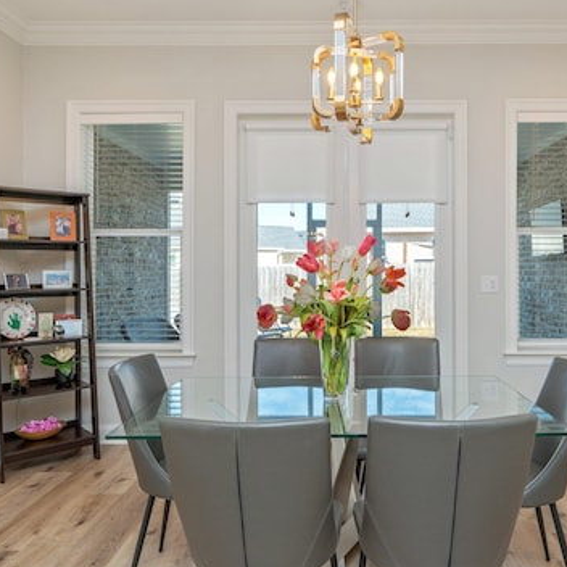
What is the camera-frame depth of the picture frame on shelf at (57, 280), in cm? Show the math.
Opposite edges: (41, 279), (73, 279)
True span parallel to the image plane ≈ 20.8 cm
Span in the image = 73 − 41 = 32 px
Focal length ≈ 520 px
Depth = focal length × true span ÷ span in the image = 520 × 20.8 ÷ 32 = 338.0 cm
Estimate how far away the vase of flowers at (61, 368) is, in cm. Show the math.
Opposite edges: (61, 344), (61, 388)
True span parallel to the image plane ≈ 28.1 cm
Span in the image = 388 − 344 = 44 px
Depth = focal length × true span ÷ span in the image = 520 × 28.1 ÷ 44 = 332.1 cm
